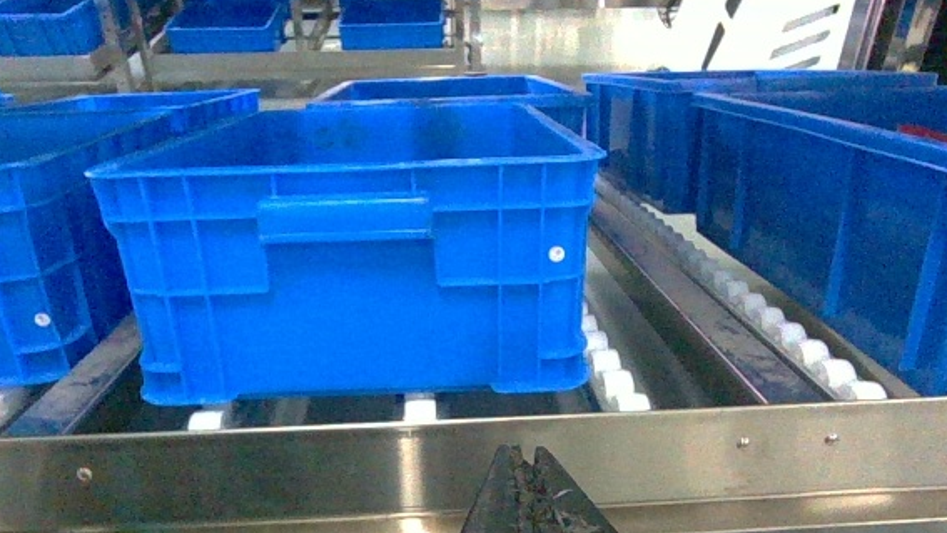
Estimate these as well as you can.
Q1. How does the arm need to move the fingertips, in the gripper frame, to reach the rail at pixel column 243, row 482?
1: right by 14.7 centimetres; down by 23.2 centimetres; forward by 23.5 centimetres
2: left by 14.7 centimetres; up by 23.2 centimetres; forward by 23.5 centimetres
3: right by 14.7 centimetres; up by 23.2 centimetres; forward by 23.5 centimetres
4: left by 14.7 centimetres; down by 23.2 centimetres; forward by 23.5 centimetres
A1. 4

